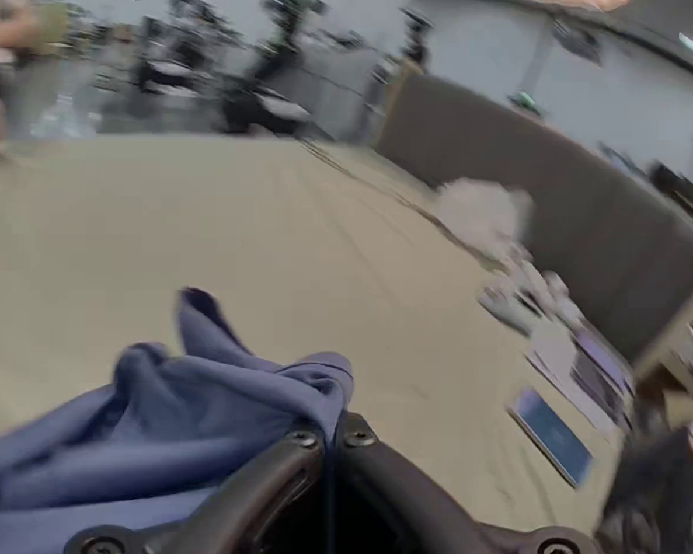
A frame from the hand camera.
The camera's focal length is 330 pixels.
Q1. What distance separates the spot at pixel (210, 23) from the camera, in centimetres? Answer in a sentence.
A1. The range from the camera to the spot at pixel (210, 23) is 281.6 cm.

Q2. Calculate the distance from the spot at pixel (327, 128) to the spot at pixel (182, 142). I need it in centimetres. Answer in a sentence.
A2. As the crow flies, the spot at pixel (327, 128) to the spot at pixel (182, 142) is 251.1 cm.

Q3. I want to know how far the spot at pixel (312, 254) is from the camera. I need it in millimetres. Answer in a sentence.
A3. In this image, the depth of the spot at pixel (312, 254) is roughly 500 mm.

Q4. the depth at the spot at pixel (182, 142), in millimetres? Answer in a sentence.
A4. The estimated depth of the spot at pixel (182, 142) from the camera is 715 mm.

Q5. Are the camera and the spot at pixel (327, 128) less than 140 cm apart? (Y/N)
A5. N

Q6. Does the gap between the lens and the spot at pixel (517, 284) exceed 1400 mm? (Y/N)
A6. N

